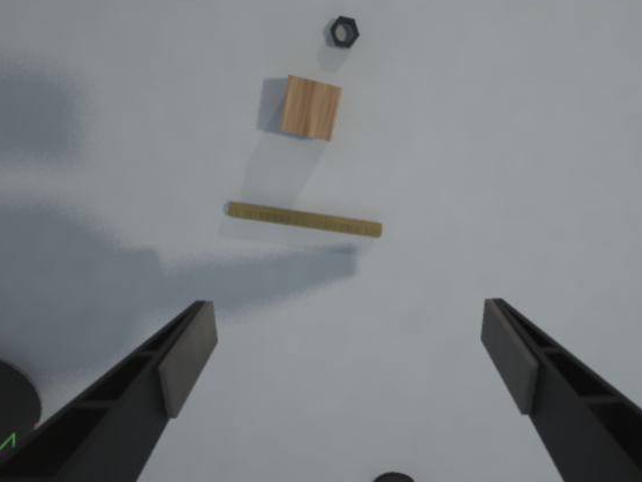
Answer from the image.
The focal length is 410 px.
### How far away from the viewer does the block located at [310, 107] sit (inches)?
6

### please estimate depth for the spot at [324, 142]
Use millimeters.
169

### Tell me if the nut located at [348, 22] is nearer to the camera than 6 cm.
Nope.

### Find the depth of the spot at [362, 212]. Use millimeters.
178

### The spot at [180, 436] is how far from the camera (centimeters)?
22

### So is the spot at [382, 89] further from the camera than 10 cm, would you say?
Yep.

